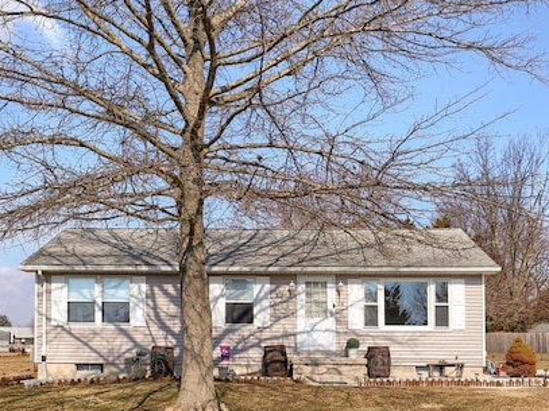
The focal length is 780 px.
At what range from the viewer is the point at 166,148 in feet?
36.4

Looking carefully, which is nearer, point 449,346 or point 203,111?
point 203,111

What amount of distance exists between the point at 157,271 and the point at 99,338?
2246mm

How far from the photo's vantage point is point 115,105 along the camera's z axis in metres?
11.1

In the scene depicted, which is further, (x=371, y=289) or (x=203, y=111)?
(x=371, y=289)

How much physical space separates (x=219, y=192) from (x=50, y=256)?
10506 millimetres

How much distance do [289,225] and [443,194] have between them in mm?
2456

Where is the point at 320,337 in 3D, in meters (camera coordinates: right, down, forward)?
(1.13, 3.26, 19.20)

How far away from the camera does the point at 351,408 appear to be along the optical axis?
530 inches

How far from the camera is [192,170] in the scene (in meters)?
10.7

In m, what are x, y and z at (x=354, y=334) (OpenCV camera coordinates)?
(1.96, 3.19, 19.13)

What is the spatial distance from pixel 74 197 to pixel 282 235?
11560 mm

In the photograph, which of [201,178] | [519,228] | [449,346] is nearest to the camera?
[201,178]

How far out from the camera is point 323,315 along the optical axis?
19.3 m

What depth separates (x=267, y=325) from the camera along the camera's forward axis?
1931 centimetres

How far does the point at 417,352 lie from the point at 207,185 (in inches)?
406

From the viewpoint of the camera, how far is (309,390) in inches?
605

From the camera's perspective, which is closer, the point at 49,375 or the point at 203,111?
the point at 203,111

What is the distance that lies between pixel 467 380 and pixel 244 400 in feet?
19.1

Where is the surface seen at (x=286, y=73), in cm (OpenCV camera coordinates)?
(18, -189, 1132)

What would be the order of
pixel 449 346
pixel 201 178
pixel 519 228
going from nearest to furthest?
pixel 201 178, pixel 449 346, pixel 519 228

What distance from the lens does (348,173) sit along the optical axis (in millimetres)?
10796

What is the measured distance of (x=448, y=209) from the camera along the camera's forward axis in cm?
1130
